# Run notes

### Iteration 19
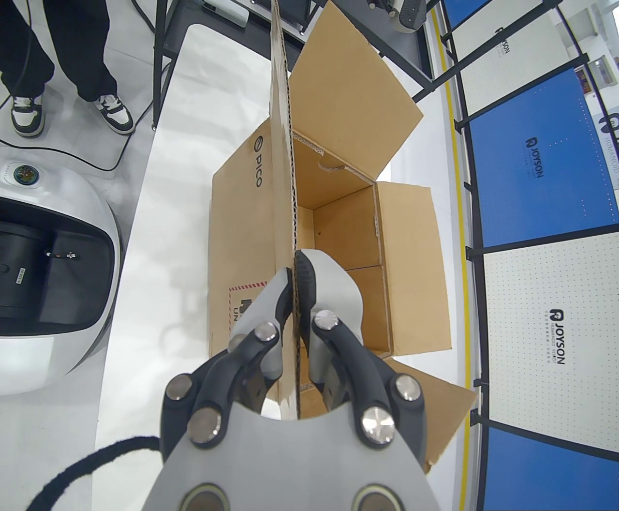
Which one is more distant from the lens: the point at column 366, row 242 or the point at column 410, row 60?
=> the point at column 410, row 60
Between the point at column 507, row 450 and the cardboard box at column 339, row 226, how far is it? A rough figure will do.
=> roughly 248cm
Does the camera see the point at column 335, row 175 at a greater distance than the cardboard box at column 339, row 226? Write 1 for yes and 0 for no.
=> 0
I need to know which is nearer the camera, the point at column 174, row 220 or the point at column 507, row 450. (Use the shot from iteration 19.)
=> the point at column 174, row 220
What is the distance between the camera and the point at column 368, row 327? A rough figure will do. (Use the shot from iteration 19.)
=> roughly 40cm

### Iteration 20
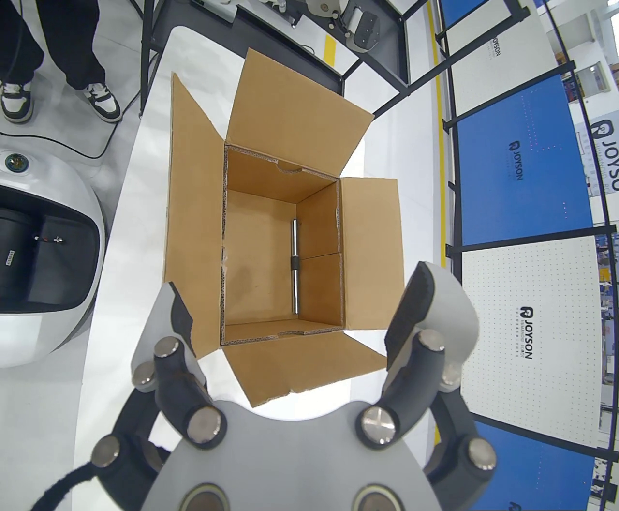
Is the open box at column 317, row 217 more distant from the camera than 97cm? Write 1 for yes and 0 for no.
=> 0
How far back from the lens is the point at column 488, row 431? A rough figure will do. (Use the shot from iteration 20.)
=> roughly 172cm
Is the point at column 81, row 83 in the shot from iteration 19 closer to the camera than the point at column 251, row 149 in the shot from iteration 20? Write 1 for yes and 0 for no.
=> 0
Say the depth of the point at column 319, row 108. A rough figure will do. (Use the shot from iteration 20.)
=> roughly 35cm
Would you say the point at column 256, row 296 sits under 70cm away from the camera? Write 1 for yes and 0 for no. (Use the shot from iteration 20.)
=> 1
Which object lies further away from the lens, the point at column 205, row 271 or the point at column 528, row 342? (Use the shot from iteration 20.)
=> the point at column 528, row 342
